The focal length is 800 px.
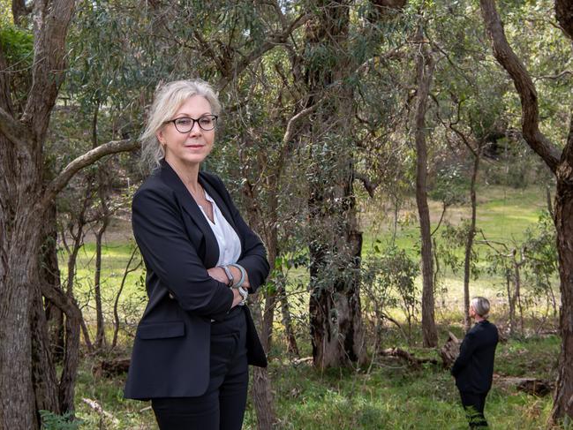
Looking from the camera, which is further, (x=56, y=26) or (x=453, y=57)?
(x=453, y=57)

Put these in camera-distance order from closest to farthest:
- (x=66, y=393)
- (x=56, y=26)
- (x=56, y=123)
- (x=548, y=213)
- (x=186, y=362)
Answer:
(x=186, y=362) < (x=56, y=26) < (x=66, y=393) < (x=56, y=123) < (x=548, y=213)

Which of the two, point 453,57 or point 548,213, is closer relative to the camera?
point 453,57

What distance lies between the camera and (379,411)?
796 centimetres

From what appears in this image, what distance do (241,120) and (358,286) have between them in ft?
8.47

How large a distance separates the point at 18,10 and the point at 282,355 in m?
5.14

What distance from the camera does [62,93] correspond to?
780 cm

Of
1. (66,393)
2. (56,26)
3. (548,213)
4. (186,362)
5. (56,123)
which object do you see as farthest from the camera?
(548,213)

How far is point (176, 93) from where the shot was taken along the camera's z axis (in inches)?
118

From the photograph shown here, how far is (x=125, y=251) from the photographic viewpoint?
582 inches

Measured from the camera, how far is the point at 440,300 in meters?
16.0

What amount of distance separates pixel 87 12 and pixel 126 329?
22.4 feet

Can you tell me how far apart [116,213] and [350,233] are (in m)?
3.17

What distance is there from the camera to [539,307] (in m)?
14.6

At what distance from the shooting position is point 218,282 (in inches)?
112

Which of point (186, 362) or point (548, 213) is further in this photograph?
point (548, 213)

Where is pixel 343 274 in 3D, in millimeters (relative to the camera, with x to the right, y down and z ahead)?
(475, 490, 6621)

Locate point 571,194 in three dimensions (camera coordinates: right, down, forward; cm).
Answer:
(240, -17, 672)

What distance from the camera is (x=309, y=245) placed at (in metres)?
6.60

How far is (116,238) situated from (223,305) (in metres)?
12.9

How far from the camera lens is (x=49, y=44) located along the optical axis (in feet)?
18.2

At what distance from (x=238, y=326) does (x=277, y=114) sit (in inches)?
161

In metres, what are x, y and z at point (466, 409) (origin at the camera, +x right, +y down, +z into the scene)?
(1.62, 1.75, 7.19)
